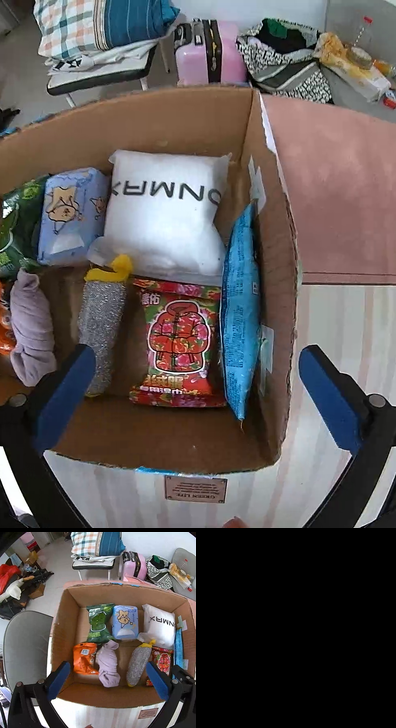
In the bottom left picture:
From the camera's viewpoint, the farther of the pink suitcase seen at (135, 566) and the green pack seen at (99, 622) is the pink suitcase.
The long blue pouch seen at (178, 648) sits 20.5 centimetres from the camera.
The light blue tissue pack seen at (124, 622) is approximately 7.3 centimetres in width.
